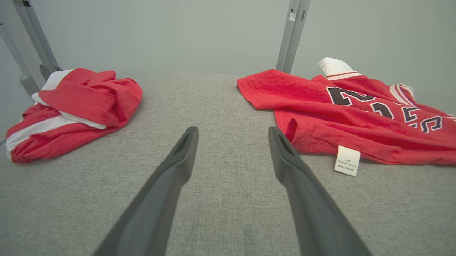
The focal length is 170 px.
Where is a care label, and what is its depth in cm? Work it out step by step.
Position in the image: (347, 161)
Opposite edges: (344, 173), (350, 148)
Apparent size = sqrt((350 - 344)**2 + (173 - 148)**2) = 26 px
Physical size ~ 3.1 cm
Distance = focal length * physical size / apparent size = 170 * 3.1 / 26 = 20.3 cm
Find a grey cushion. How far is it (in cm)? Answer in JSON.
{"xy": [221, 198], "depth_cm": 17.6}
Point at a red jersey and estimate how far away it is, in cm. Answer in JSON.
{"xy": [320, 117], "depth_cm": 27.6}
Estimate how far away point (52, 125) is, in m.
0.21
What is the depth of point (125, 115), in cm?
24.2
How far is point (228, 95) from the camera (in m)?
0.33
